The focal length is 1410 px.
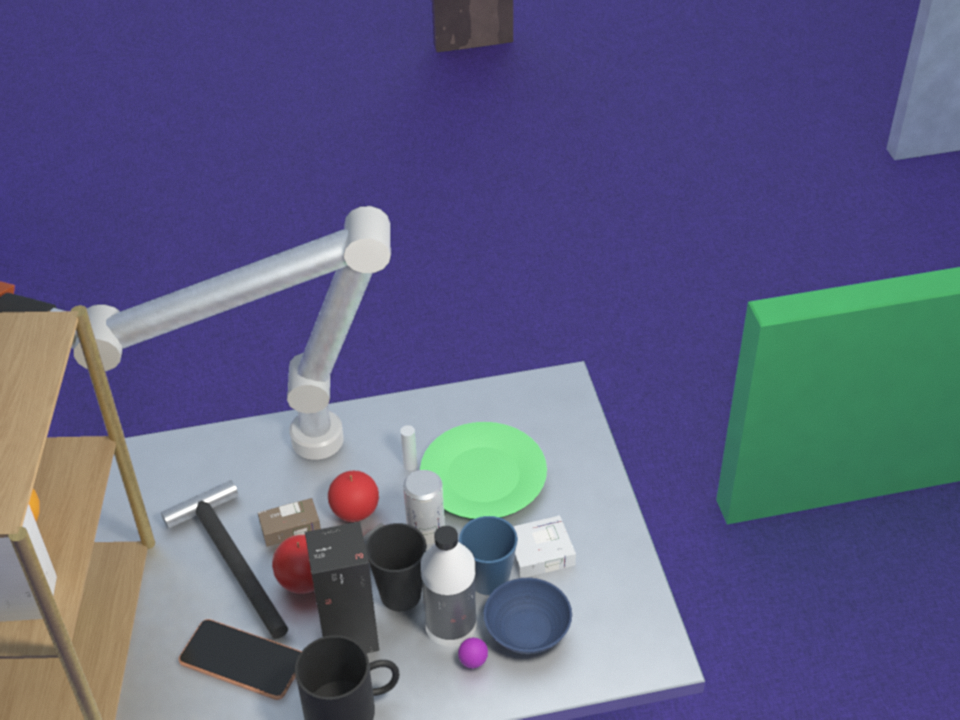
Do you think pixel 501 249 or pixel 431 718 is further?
pixel 501 249

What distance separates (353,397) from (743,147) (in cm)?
147.6

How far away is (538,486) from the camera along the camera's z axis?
2.051 metres

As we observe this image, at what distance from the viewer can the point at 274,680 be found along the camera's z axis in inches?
72.36

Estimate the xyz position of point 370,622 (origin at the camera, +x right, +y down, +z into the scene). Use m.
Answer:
(-0.142, 0.340, 1.826)

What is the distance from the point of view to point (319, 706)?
1723 millimetres

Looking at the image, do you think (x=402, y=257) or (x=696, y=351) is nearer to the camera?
(x=696, y=351)

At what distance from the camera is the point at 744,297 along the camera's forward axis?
3712 millimetres

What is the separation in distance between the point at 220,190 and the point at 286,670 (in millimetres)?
2444

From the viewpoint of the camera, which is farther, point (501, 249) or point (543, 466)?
point (501, 249)

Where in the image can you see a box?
[288, 521]

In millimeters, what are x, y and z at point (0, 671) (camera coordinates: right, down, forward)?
(-631, 410, 1857)

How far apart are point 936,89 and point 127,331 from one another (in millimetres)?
2823

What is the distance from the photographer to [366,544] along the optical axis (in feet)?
6.127

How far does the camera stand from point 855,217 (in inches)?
154.87

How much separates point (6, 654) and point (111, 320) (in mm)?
462

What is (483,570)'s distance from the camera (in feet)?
6.172

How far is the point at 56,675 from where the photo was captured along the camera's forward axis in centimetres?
185.1
